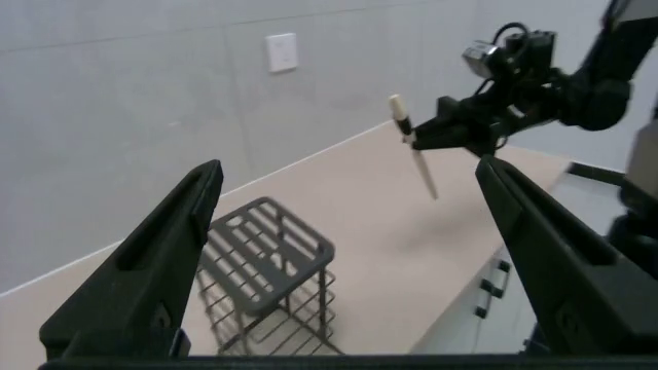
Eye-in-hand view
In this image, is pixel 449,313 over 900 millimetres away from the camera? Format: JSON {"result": false}
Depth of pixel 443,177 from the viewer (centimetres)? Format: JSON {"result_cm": 80.1}
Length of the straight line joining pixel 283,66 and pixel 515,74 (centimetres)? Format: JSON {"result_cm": 53.7}
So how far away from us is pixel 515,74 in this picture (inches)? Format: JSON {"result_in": 15.9}
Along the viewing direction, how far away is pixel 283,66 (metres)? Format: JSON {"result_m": 0.793}
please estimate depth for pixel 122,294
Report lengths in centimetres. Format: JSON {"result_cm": 7.0}
